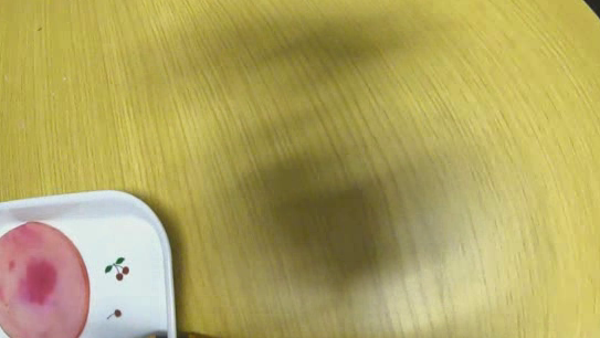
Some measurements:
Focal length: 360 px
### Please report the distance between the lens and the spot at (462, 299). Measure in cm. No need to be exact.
14

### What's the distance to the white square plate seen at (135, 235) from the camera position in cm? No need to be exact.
16

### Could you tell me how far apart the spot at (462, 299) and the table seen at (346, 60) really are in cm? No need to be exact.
14

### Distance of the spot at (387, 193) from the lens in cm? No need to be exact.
16

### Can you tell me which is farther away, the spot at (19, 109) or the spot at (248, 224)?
spot at (19, 109)

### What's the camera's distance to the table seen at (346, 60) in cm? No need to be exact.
17

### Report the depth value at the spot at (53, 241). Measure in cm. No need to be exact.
16

